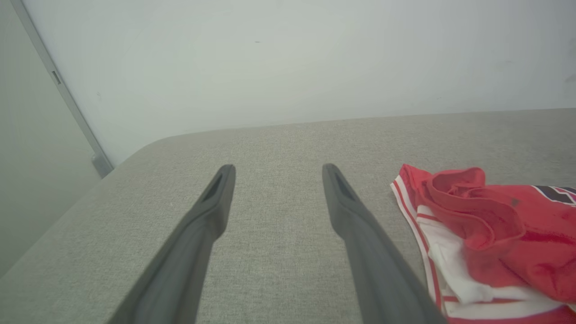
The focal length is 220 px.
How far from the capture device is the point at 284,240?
22.3 cm

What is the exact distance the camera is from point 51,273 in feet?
0.738

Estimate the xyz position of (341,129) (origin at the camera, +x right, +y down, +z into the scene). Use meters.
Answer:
(0.104, -0.049, 0.425)

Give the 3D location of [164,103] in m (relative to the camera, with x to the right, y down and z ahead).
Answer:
(-0.374, -0.157, 0.660)

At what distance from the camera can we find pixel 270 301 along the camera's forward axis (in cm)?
18.1

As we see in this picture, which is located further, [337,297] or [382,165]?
[382,165]

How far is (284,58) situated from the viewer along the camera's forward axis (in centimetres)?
57.2

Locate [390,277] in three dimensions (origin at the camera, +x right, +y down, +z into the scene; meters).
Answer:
(0.027, 0.033, 0.058)

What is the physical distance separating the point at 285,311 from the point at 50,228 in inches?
14.34

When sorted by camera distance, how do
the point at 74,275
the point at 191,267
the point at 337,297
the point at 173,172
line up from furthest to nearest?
the point at 173,172, the point at 74,275, the point at 337,297, the point at 191,267

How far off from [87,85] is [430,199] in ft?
2.933

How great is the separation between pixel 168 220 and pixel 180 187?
62mm

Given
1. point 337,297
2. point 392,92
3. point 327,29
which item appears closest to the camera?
point 337,297

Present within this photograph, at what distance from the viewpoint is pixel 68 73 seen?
623 millimetres

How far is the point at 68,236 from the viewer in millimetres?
273

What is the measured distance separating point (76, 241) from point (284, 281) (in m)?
0.270

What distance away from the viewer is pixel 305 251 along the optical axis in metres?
0.212

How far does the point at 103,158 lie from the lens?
2.531 ft

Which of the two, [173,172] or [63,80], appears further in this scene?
[63,80]

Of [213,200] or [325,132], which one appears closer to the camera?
[213,200]

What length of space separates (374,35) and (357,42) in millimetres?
43

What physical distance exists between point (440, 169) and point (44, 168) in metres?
0.938

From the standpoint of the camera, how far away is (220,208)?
8.1cm
